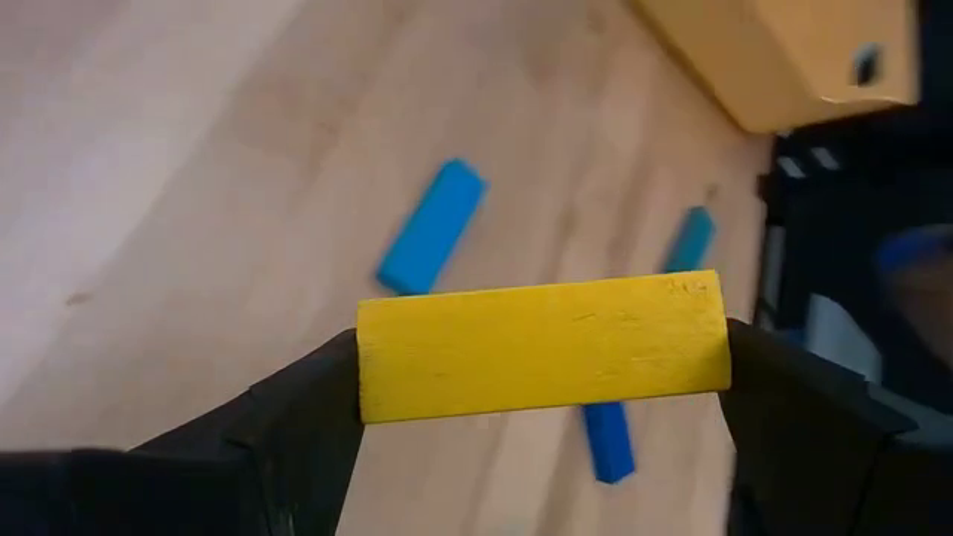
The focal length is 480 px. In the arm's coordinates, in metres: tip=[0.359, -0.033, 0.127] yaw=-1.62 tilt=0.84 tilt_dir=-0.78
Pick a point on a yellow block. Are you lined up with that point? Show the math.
Yellow block: at (544, 347)
Going straight down, the gripper lands at: (525, 356)
Gap right in the image ≈ -0.007 m, after correcting for the viewing angle (in raw pixels, the point is right of the landing spot)
Gap up in the image ≈ 0.001 m
Image right, in the arm's axes = (cos(yaw), sin(yaw)) = (cos(-1.62), sin(-1.62)) = (-0.049, -0.999)
Image up, in the arm's axes = (-sin(yaw), cos(yaw)) = (0.999, -0.049)
Move = gap right · image right + gap up · image up = -0.007 · (-0.049, -0.999) + 0.001 · (0.999, -0.049) = (0.001, 0.007) m
Goal = tip + move = (0.359, -0.033) + (0.001, 0.007) = (0.360, -0.026) m
Length of the move = √(0.001² + 0.007²) = 0.007 m
Lined up (within 0.02 m)? 0.007 < 0.02, so yes
